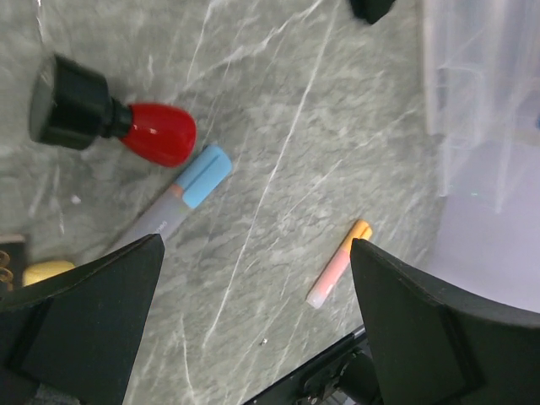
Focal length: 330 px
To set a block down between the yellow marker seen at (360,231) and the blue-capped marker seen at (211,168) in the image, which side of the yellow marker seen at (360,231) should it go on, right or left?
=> left
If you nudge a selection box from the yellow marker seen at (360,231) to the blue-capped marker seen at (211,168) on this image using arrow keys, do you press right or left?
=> left
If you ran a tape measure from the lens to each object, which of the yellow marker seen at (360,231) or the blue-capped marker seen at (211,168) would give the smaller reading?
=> the blue-capped marker
